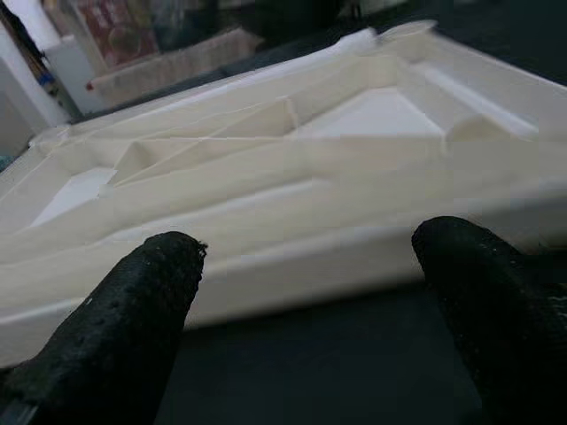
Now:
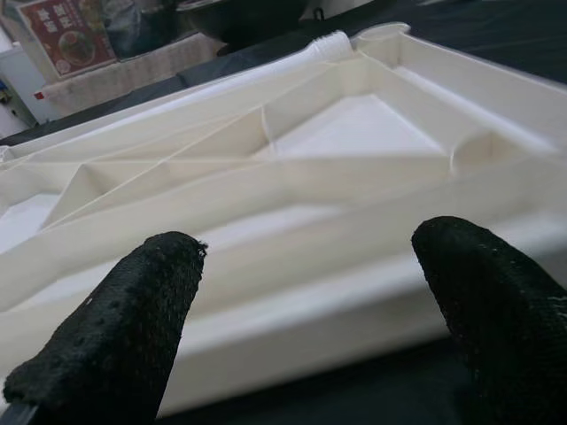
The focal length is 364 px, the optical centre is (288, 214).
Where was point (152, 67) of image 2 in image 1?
[193, 61]
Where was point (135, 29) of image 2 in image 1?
[179, 24]
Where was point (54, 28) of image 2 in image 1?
[105, 24]
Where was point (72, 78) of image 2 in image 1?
[119, 70]
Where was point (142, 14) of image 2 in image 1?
[185, 10]
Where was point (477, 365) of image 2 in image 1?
on the gripper
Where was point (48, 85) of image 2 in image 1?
[97, 77]
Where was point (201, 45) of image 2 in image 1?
[240, 40]
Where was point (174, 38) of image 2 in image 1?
[215, 34]
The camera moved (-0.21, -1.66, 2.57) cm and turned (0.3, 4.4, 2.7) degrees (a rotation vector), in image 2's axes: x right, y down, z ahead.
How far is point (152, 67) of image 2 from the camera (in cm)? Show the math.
In image 1: (193, 61)
Lens distortion: small
With the camera's turn undone = (193, 61) rotated by (-0.3, -4.4, -2.7) degrees = (155, 65)
Disparity in x = 155 - 152 = 3 px, too small to triangulate
Estimated depth ≈ 98.1 cm
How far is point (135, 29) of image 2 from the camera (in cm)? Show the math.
In image 1: (179, 24)
Lens distortion: small
With the camera's turn undone = (179, 24) rotated by (-0.3, -4.4, -2.7) degrees = (139, 27)
Disparity in x = 139 - 135 = 4 px, too small to triangulate
Estimated depth ≈ 93.5 cm
